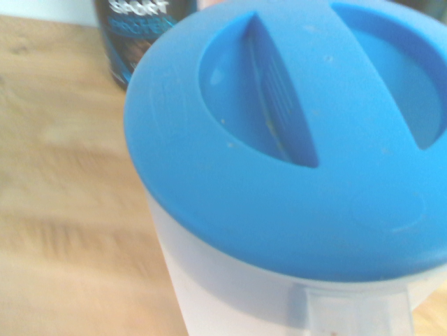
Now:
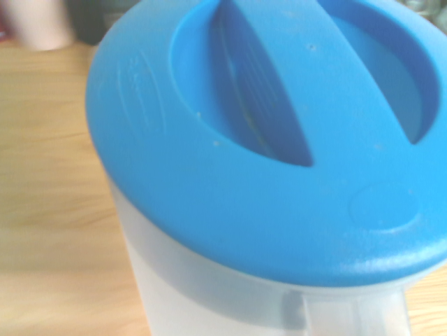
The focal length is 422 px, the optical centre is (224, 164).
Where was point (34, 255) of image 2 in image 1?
out of view
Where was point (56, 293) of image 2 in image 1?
out of view
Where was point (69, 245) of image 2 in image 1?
out of view
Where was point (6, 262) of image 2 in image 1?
out of view
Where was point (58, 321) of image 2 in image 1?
out of view
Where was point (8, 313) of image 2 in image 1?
out of view
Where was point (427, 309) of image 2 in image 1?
out of view
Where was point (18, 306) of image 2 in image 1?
out of view
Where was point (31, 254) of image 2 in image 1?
out of view
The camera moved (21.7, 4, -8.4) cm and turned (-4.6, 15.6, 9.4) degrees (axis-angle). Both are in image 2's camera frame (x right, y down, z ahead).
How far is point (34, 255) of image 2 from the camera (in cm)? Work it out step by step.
Match in image 1: out of view, so can't triangulate
Estimated depth ≈ 45.5 cm
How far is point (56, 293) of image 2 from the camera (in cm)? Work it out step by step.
Match in image 1: out of view, so can't triangulate
Estimated depth ≈ 43.6 cm
